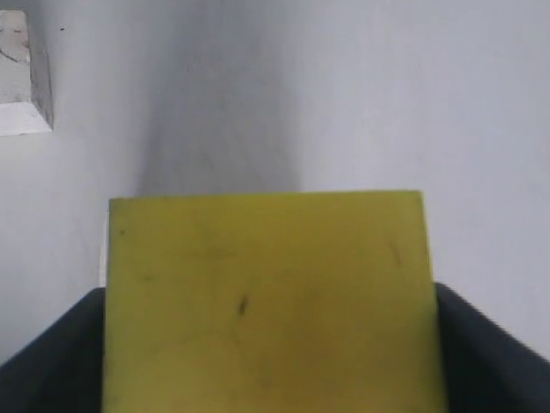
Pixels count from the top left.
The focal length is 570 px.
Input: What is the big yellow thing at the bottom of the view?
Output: It is a yellow block with a flat, squarish face.
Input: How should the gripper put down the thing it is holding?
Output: Lower it gently until it rests flat on the surface, then open the jaws.
Input: Measure the straight-line distance from the surface at (x=511, y=79) to the yellow cube at (x=269, y=318). Tell me briefly.
Output: roughly 25.5 centimetres
Input: Work out whether the surface at (x=511, y=79) or the yellow cube at (x=269, y=318) is the more distant one. Answer in a sentence.
Output: The surface at (x=511, y=79) is farther.
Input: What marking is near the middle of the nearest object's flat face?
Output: A small dark spot
